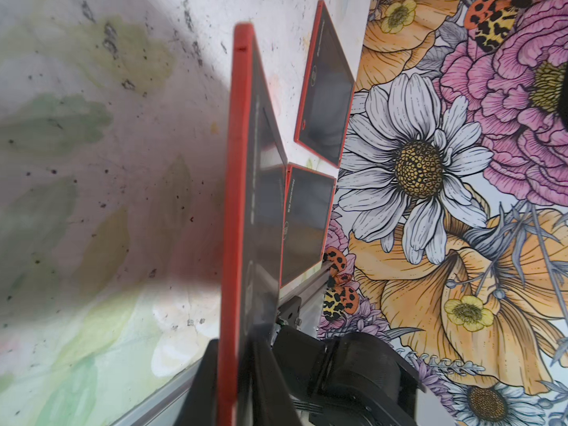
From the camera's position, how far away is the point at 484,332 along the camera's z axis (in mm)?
542

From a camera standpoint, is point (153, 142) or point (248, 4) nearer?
point (153, 142)

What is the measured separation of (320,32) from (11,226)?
1.075 ft

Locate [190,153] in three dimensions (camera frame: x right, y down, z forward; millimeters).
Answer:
(-58, -34, 156)

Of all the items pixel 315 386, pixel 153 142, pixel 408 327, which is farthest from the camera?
pixel 408 327

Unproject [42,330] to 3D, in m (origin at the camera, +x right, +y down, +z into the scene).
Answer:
(-0.100, 0.046, 0.097)

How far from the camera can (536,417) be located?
524 mm

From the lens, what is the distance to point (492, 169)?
0.527 m

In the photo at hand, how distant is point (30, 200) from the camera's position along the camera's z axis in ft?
0.279

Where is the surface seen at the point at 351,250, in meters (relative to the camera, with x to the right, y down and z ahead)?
(0.140, 0.075, 0.617)

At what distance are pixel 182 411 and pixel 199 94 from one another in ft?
0.486

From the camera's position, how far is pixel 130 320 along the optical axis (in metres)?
0.138

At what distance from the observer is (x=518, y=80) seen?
511 mm

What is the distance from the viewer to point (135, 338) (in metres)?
0.143

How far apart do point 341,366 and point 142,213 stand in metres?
0.220

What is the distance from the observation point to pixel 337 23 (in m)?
0.363

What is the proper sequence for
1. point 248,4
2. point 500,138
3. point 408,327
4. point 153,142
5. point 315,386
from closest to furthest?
point 153,142, point 248,4, point 315,386, point 500,138, point 408,327

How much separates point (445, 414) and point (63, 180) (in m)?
0.347

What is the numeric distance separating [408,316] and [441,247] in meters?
0.143

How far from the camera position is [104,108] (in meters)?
0.104

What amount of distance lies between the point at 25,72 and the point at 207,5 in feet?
0.350

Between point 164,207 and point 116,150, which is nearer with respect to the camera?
point 116,150

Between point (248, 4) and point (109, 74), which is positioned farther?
point (248, 4)
